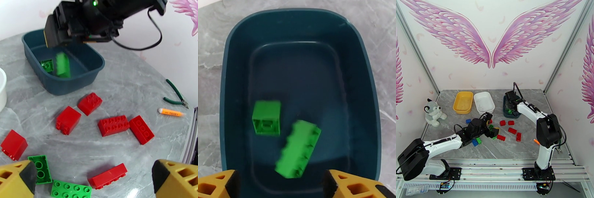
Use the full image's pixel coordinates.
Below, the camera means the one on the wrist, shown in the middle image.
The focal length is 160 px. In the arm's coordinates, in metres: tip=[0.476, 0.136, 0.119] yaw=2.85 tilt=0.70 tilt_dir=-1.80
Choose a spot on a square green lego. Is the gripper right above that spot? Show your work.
Square green lego: pixel (267, 118)
Spot straight below the gripper: (285, 160)
Offset right in the picture ~ -0.020 m
Offset up in the picture ~ 0.048 m
Picture right, in the arm's axes = (cos(yaw), sin(yaw)) = (cos(2.85), sin(2.85)) = (-0.958, 0.287)
Picture up, in the arm's axes = (-sin(yaw), cos(yaw)) = (-0.287, -0.958)
Move = offset right * picture right + offset up * picture up = -0.020 * (-0.958, 0.287) + 0.048 * (-0.287, -0.958) = (0.005, -0.052) m
New position = tip + move = (0.476, 0.136) + (0.005, -0.052) = (0.481, 0.084) m
Distance to move = sqrt(0.005**2 + (-0.052)**2) = 0.052 m
Lined up (within 0.02 m)? 0.052 >= 0.02, so no
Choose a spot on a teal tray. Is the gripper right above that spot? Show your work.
Teal tray: pixel (239, 81)
Spot straight below the gripper: (285, 160)
Offset right in the picture ~ -0.056 m
Offset up in the picture ~ 0.095 m
Picture right, in the arm's axes = (cos(yaw), sin(yaw)) = (cos(2.85), sin(2.85)) = (-0.958, 0.287)
Picture up, in the arm's axes = (-sin(yaw), cos(yaw)) = (-0.287, -0.958)
Move = offset right * picture right + offset up * picture up = -0.056 * (-0.958, 0.287) + 0.095 * (-0.287, -0.958) = (0.026, -0.107) m
New position = tip + move = (0.476, 0.136) + (0.026, -0.107) = (0.502, 0.029) m
Distance to move = sqrt(0.026**2 + (-0.107)**2) = 0.110 m
Lined up (within 0.02 m)? 0.110 >= 0.02, so no
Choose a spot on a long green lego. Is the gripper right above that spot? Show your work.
Long green lego: pixel (298, 149)
Spot straight below the gripper: (285, 160)
Offset right in the picture ~ 0.014 m
Offset up in the picture ~ 0.014 m
Picture right, in the arm's axes = (cos(yaw), sin(yaw)) = (cos(2.85), sin(2.85)) = (-0.958, 0.287)
Picture up, in the arm's axes = (-sin(yaw), cos(yaw)) = (-0.287, -0.958)
Move = offset right * picture right + offset up * picture up = 0.014 * (-0.958, 0.287) + 0.014 * (-0.287, -0.958) = (-0.017, -0.009) m
New position = tip + move = (0.476, 0.136) + (-0.017, -0.009) = (0.459, 0.127) m
Distance to move = sqrt((-0.017)**2 + (-0.009)**2) = 0.019 m
Lined up (within 0.02 m)? 0.019 < 0.02, so yes
